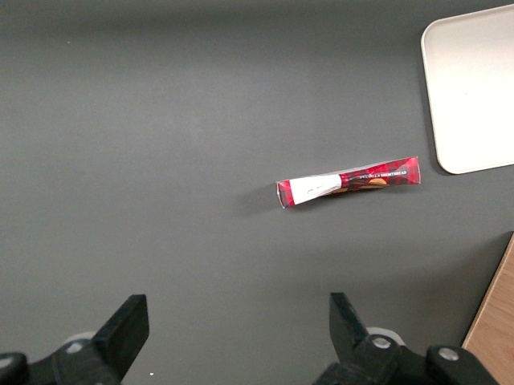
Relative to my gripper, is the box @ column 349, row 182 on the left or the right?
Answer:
right
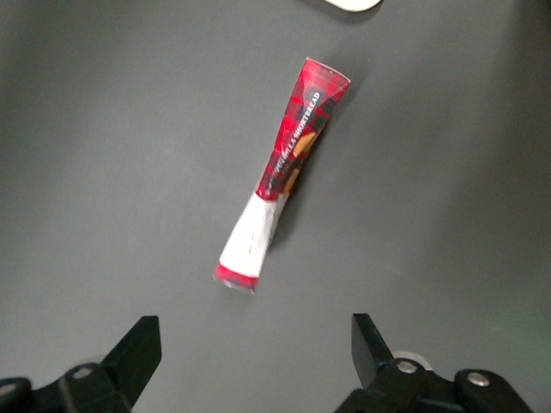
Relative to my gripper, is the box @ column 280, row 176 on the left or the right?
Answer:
right
